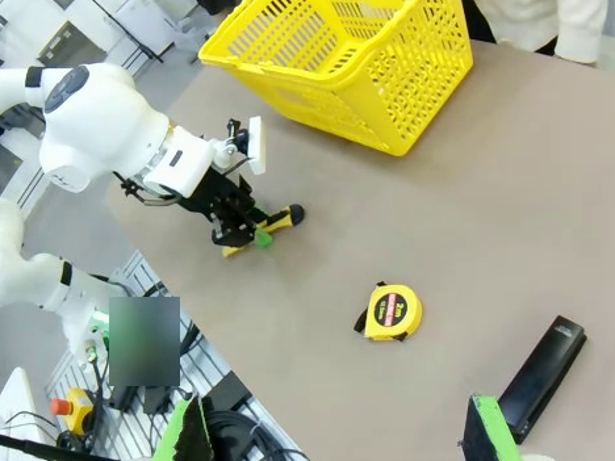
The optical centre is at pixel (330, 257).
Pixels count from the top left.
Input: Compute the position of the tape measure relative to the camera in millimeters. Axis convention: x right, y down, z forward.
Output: (66, 61, 497)
